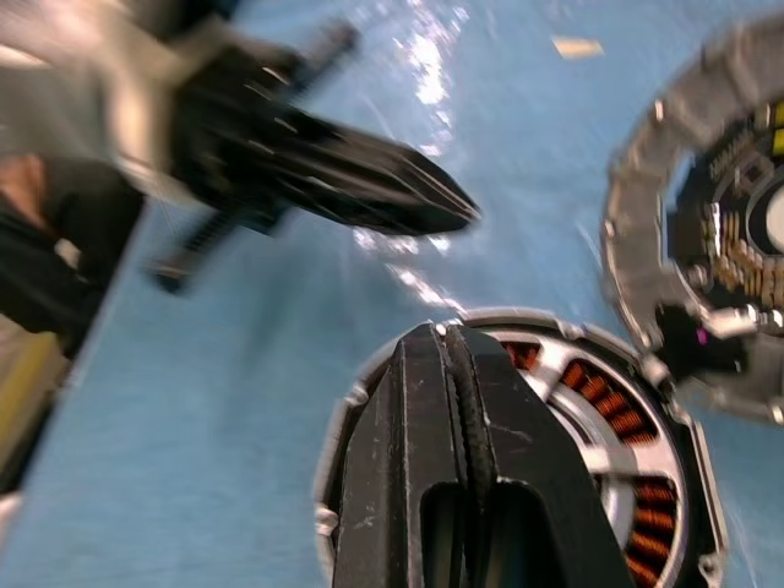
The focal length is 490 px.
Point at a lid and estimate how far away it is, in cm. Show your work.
Location: (692, 229)
Edge pixels: (692, 64), (692, 399)
Apparent size = 399 - 64 = 335 px
Physical size ≈ 8.1 cm
Distance = focal length * physical size / apparent size = 490 * 8.1 / 335 = 11.8 cm
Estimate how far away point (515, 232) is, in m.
0.22
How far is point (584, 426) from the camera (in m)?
0.12
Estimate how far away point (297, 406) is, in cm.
19.1
